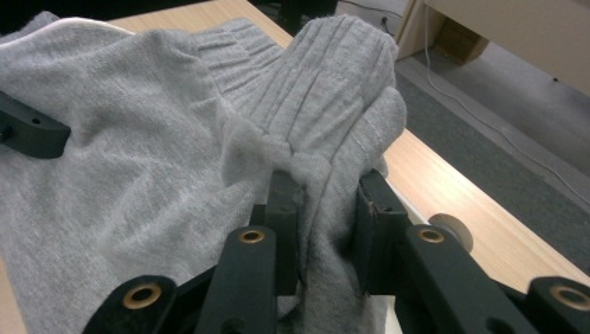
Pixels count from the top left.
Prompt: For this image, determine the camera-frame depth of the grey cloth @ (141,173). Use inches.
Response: 4.9

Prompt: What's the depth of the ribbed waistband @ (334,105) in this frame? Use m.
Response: 0.091

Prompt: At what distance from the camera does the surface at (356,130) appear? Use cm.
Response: 9.2

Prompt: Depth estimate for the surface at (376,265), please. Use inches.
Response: 3.0

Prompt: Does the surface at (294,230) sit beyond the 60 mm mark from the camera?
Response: yes

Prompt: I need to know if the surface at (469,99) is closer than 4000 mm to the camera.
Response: yes

